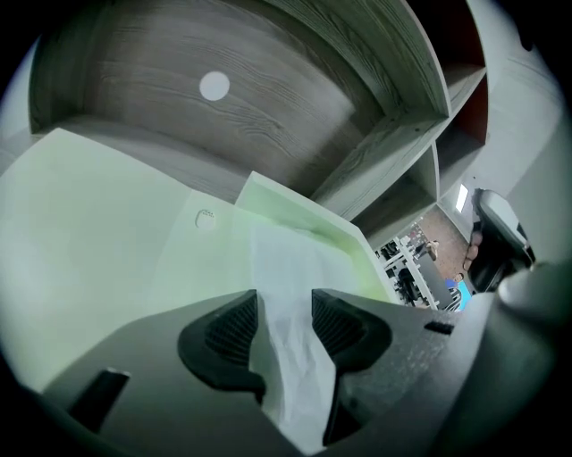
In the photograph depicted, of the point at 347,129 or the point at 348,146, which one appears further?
the point at 348,146

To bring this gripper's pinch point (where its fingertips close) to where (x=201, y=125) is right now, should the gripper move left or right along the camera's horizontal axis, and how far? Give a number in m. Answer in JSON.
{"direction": "left", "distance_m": 0.157}

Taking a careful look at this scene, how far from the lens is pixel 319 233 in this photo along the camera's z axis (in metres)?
0.164

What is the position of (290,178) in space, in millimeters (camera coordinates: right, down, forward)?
(16, -114, 307)

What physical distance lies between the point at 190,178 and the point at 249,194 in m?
0.100

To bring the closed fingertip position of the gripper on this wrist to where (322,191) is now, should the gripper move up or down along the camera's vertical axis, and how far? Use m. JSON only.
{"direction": "up", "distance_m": 0.140}

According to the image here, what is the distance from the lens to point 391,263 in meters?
2.011

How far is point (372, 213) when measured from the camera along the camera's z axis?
0.433 metres

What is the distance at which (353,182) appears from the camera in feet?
0.820

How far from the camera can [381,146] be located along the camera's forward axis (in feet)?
0.687

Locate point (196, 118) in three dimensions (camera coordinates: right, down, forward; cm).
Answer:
(-15.5, -19.2, 17.4)

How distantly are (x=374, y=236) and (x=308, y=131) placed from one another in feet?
1.266

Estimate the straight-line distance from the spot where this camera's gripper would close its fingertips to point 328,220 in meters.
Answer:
0.086

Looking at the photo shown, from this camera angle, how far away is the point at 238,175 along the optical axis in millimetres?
237

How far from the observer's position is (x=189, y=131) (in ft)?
0.615

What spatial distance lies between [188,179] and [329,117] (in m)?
0.272

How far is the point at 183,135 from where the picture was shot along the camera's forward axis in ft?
0.618

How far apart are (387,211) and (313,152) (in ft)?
1.082

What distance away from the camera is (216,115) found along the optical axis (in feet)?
0.595

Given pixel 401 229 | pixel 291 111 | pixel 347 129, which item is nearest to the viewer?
pixel 291 111

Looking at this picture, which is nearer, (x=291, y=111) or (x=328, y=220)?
(x=328, y=220)

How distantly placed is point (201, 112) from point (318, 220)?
0.265m

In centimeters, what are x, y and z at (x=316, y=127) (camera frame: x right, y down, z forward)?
(6.4, -19.6, 22.7)

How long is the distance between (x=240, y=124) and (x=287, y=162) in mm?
120

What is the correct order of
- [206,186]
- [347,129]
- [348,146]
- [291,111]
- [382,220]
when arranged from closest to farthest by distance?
[206,186]
[291,111]
[347,129]
[348,146]
[382,220]

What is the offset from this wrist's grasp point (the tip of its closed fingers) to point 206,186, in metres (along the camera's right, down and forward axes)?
(-0.120, -0.110, 0.064)
